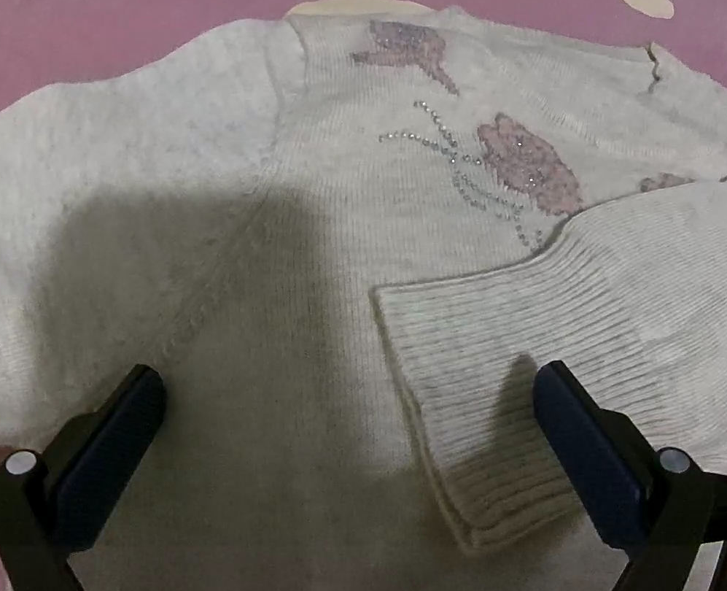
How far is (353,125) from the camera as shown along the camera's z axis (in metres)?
0.150

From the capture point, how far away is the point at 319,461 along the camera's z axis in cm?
10.6

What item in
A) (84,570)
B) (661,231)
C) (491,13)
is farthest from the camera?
(491,13)

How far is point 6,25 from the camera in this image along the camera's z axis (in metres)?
0.176

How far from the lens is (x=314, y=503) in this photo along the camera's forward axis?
0.335 ft

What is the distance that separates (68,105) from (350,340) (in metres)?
0.148

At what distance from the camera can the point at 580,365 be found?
12.2 centimetres

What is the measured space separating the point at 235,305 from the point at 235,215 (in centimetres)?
3.0

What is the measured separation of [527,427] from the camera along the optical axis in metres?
0.113

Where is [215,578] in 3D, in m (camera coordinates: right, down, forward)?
(-0.034, 0.070, 0.089)

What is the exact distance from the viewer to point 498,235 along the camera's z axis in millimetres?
141

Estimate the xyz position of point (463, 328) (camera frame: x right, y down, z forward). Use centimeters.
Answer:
(2.8, 1.0, 12.4)

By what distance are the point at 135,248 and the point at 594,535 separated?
0.157 meters

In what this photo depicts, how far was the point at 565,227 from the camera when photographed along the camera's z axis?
146mm

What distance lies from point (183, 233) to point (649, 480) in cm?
13.3

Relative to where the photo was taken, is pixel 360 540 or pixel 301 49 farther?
pixel 301 49

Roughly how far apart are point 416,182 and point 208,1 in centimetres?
16.1

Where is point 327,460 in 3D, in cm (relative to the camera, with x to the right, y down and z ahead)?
(-0.9, 4.1, 10.6)

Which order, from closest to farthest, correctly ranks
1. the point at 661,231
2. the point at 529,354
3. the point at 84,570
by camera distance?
the point at 84,570 < the point at 529,354 < the point at 661,231

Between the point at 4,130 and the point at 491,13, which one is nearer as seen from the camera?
the point at 4,130

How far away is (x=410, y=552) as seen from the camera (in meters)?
0.099

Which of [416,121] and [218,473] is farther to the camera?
[416,121]

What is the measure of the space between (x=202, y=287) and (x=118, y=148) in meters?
0.068
